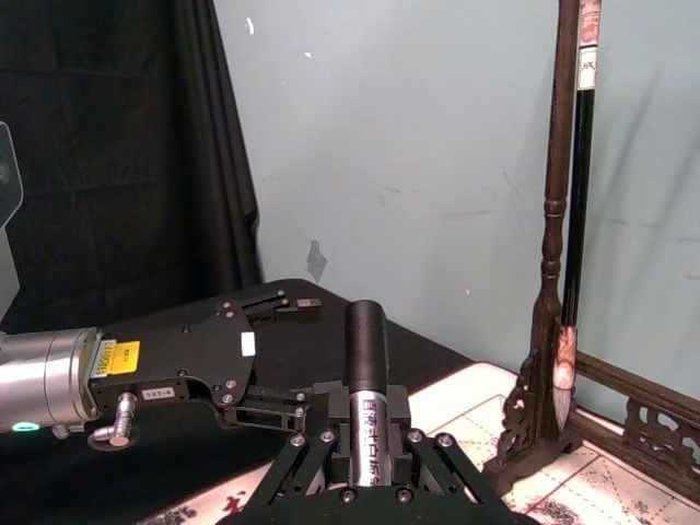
What's the depth to point (92,361)? Roughly is fine. Write numbers in words.
=> twenty-five centimetres
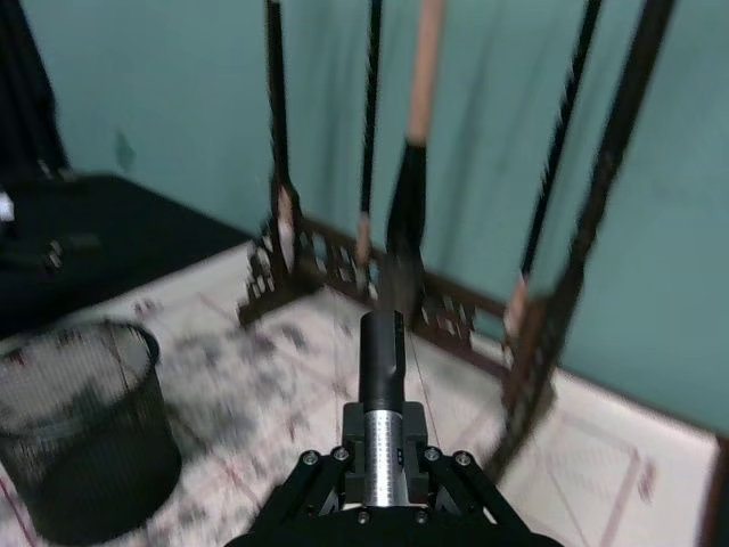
What's the depth to point (506,178)? Roughly is fine. Write numbers in words.
=> thirty-seven centimetres
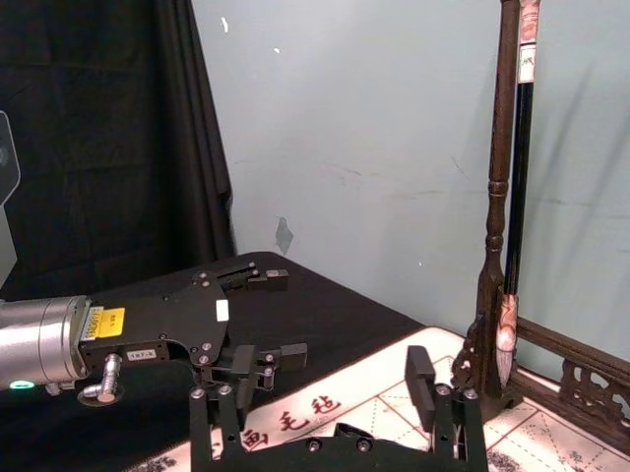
What's the depth to point (92,211)? Roughly is fine. Write numbers in words.
=> seventy-four centimetres
